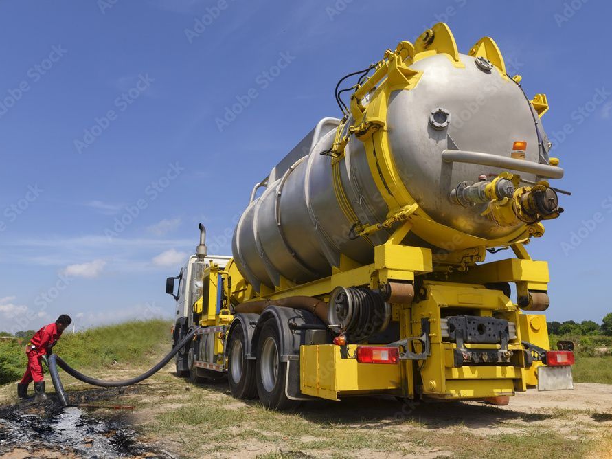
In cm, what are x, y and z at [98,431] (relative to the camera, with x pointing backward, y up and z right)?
(-543, -217, -222)

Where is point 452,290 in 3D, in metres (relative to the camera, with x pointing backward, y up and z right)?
(-5.68, -0.68, 1.61)

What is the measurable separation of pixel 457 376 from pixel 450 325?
521 millimetres

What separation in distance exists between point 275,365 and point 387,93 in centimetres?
385

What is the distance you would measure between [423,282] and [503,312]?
109cm

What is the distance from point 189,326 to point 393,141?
938 cm

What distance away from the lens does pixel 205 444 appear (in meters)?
4.70

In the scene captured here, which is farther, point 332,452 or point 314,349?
point 314,349

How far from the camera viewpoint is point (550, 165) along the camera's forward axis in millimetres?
5591

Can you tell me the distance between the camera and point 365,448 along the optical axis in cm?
451

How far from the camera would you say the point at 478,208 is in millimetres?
5503

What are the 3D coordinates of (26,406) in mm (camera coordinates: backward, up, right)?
(-7268, -2543, -4019)

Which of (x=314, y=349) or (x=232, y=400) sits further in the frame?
(x=232, y=400)

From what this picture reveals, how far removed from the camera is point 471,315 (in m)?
5.90

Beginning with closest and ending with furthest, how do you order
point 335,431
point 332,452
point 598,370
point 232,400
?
point 332,452 < point 335,431 < point 232,400 < point 598,370

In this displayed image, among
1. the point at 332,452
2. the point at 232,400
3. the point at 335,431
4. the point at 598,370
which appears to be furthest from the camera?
the point at 598,370

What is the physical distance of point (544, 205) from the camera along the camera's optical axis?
4982 mm

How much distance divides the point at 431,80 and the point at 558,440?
12.5 ft

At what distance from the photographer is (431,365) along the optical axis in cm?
543

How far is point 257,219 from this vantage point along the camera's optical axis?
29.8 feet

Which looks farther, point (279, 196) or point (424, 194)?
point (279, 196)

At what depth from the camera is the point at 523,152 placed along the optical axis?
5664 mm

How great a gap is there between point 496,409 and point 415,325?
85.8 inches
